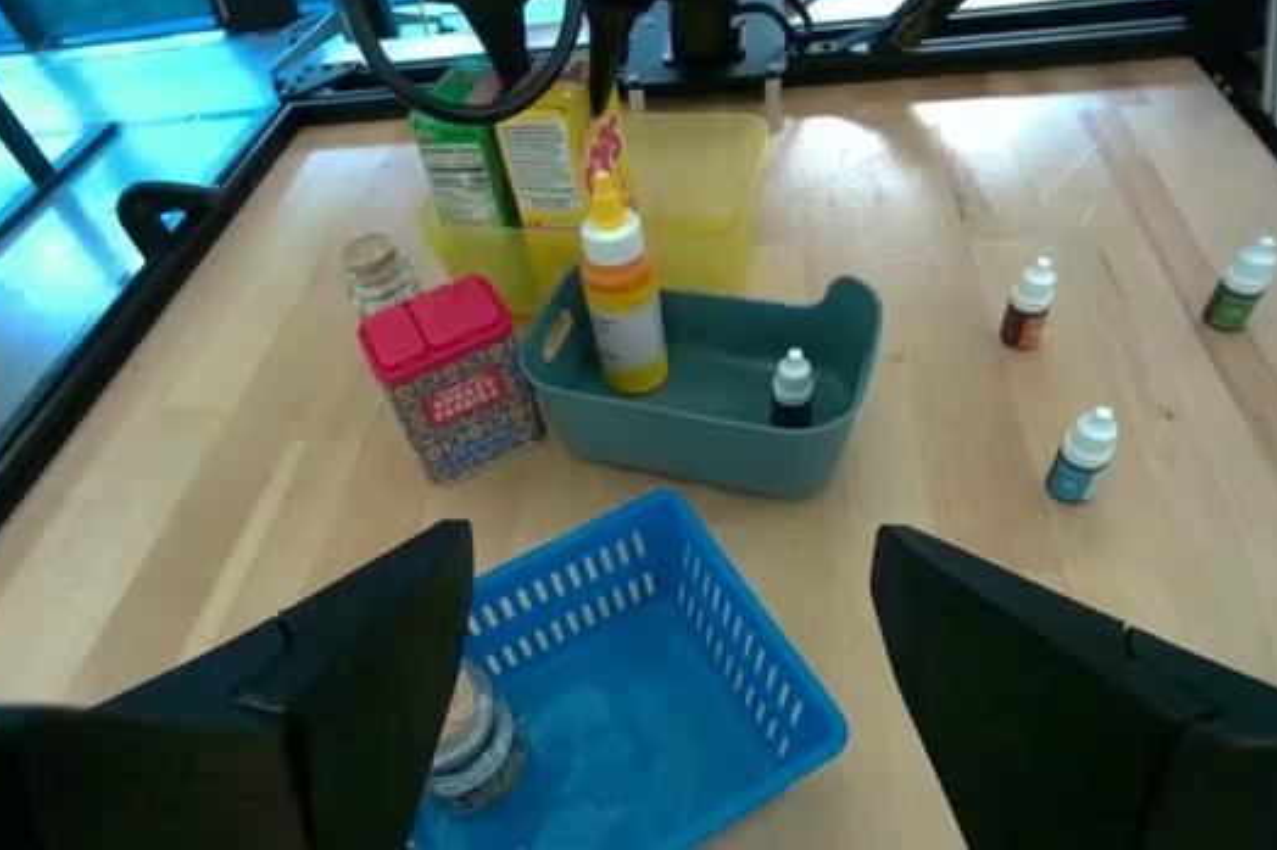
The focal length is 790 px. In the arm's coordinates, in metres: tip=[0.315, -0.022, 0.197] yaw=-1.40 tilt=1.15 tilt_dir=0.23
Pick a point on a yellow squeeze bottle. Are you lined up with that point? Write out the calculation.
Yellow squeeze bottle: at (620, 303)
Going straight down, the gripper lands: below the image
Error right in the image ≈ -0.016 m
Error up in the image ≈ 0.238 m
Image right, in the arm's axes = (cos(yaw), sin(yaw)) = (cos(-1.40), sin(-1.40)) = (0.170, -0.985)
Image up, in the arm's axes = (-sin(yaw), cos(yaw)) = (0.985, 0.170)
Move = error right × image right + error up × image up = -0.016 × (0.170, -0.985) + 0.238 × (0.985, 0.170) = (0.232, 0.056) m
New position = tip + move = (0.315, -0.022) + (0.232, 0.056) = (0.547, 0.034) m
Distance to move = √(0.232² + 0.056²) = 0.239 m
Lined up (within 0.02 m)? 0.239 ≥ 0.02, so no
